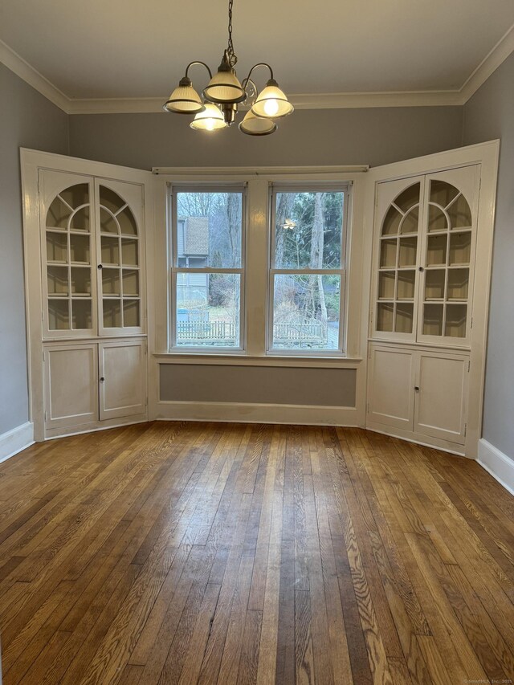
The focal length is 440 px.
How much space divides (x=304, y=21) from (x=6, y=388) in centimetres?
355

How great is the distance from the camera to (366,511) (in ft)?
9.07

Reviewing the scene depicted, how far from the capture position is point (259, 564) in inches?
86.7

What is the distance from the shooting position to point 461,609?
1.91 m

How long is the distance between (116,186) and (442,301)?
3.21m

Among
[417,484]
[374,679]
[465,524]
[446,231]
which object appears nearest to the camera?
[374,679]

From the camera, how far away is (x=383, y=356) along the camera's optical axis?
170 inches

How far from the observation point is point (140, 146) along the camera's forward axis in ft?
14.6

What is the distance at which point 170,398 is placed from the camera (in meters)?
4.68

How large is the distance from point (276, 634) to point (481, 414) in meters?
2.67

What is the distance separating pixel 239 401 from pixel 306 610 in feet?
9.33

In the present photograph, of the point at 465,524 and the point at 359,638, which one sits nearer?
the point at 359,638

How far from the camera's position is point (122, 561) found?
87.2 inches

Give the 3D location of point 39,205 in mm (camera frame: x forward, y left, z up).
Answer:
(3840, 1885, 1185)

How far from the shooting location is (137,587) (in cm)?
202

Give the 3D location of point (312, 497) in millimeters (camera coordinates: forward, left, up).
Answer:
(2945, -372, -1032)

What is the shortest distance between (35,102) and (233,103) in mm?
2593

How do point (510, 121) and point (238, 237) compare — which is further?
point (238, 237)

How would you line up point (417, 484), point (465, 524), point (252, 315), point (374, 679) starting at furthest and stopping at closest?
1. point (252, 315)
2. point (417, 484)
3. point (465, 524)
4. point (374, 679)

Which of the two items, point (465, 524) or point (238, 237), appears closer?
point (465, 524)

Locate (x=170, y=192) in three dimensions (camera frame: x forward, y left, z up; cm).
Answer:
(453, 88, 154)

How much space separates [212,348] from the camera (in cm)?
468

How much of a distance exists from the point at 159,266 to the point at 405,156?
2.64 metres
